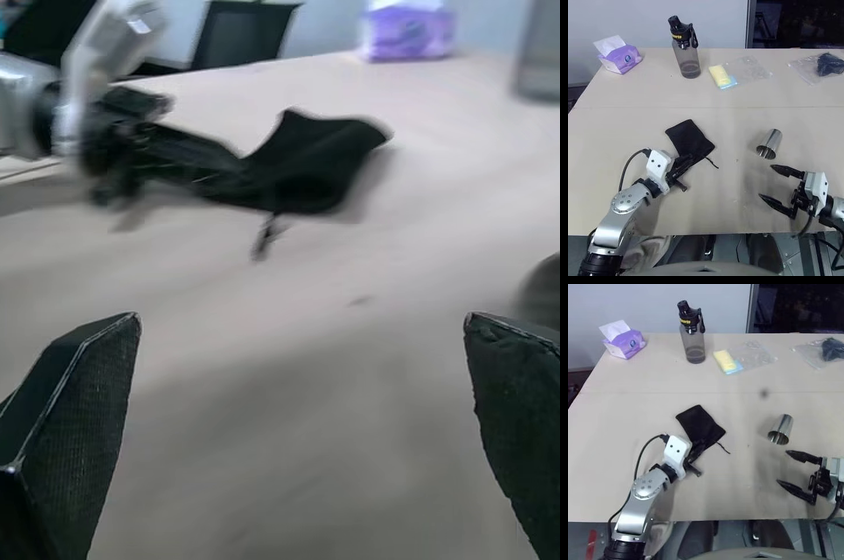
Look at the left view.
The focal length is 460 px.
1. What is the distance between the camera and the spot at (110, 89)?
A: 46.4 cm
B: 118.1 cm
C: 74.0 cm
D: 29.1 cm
D
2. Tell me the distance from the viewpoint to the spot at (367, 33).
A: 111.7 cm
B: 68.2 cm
B
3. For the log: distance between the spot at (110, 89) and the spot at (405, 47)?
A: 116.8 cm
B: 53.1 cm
B
